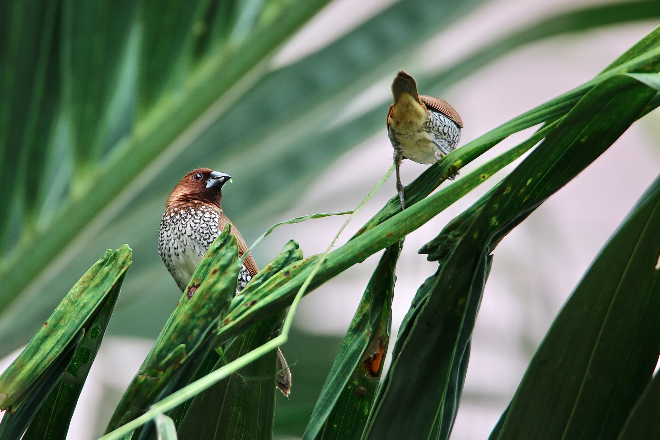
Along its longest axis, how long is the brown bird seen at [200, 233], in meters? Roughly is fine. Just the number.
0.11
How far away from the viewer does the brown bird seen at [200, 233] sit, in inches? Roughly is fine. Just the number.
16
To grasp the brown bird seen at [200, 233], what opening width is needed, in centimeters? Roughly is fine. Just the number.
4
